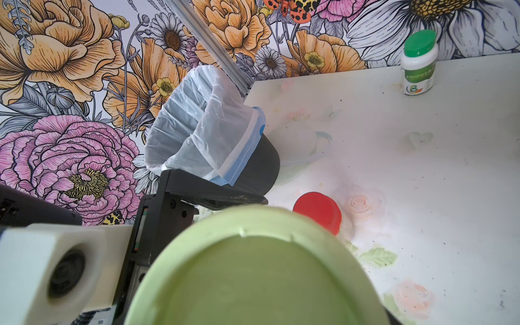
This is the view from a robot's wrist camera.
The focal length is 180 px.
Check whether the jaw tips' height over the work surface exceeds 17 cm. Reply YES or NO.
YES
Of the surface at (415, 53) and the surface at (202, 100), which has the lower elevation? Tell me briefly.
It's the surface at (415, 53).
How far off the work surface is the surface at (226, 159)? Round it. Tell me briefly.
Its height is 21 cm.
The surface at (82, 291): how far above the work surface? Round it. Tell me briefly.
Its height is 37 cm.
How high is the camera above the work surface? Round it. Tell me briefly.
It's 40 cm up.
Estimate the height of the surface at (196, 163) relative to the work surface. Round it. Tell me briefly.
It's 24 cm up.
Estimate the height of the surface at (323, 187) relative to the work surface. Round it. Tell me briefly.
It's 0 cm up.
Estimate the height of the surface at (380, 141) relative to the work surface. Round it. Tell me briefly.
Its height is 0 cm.
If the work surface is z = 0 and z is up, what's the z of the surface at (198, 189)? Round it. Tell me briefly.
Its height is 32 cm.
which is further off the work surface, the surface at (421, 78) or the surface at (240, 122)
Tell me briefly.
It's the surface at (240, 122).
